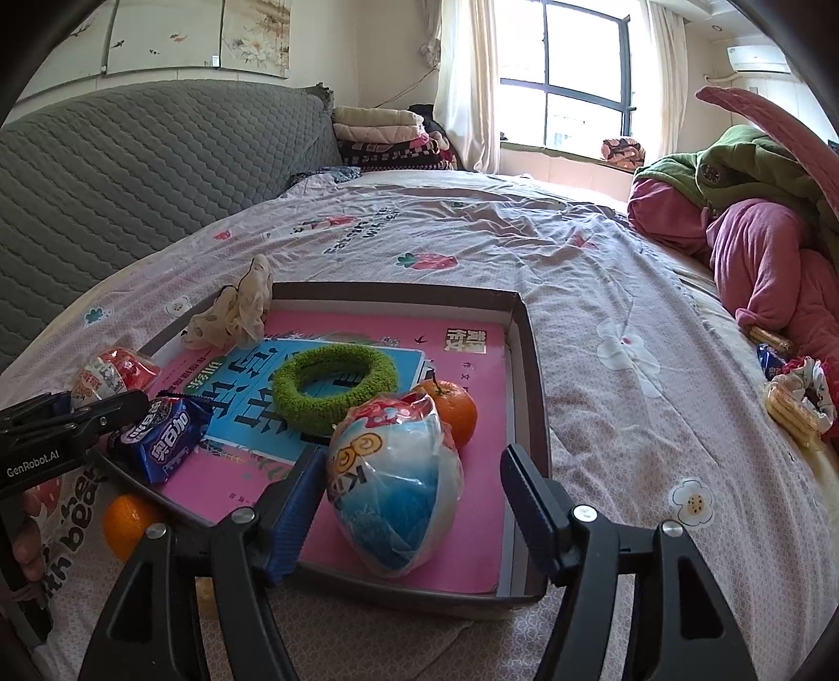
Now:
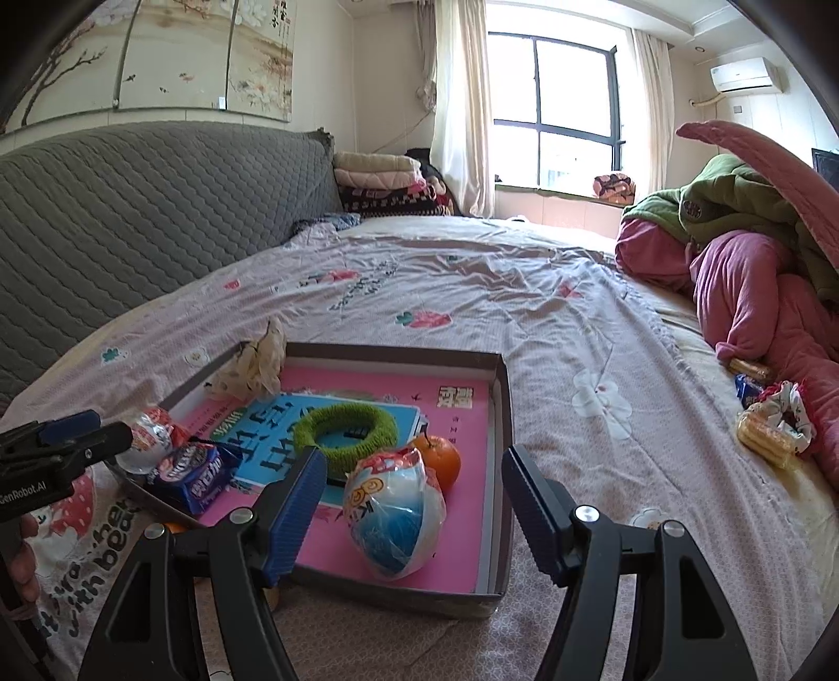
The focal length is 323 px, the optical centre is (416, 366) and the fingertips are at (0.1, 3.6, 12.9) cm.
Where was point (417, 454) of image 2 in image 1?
[429, 402]
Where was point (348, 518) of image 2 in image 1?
[332, 488]
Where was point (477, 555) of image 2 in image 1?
[499, 544]
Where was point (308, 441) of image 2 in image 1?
[289, 389]
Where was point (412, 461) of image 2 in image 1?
[423, 411]
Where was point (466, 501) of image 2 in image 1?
[485, 466]
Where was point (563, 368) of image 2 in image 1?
[584, 315]
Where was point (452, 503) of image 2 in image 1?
[470, 467]
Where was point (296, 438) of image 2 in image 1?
[275, 386]
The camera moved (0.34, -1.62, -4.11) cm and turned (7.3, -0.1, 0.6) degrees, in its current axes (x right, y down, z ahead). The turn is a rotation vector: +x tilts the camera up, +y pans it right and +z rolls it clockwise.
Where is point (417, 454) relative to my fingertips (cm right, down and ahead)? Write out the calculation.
Same point in image 1: (429, 402)
Lens distortion: too large to triangulate
Depth ~ 15.7 cm
Right of the camera = (x - centre x) * depth / focal length = (417 - 416) * 15.7 / 323 = 0.0 cm
Down from the camera = (y - centre y) * depth / focal length = (454 - 366) * 15.7 / 323 = 4.3 cm
Offset = (right, down, depth) - fingertips = (0.0, 4.3, 15.7) - (0.1, 3.6, 12.9) = (-0.1, 0.7, 2.8) cm
Between the fingers? no
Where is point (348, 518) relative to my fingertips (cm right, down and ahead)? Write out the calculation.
Same point in image 1: (332, 488)
Lens distortion: too large to triangulate
Depth ~ 13.5 cm
Right of the camera ~ -3.1 cm
Down from the camera ~ 7.0 cm
Offset = (right, down, depth) - fingertips = (-3.1, 7.0, 13.5) - (0.1, 3.6, 12.9) = (-3.2, 3.4, 0.6) cm
Between the fingers? no
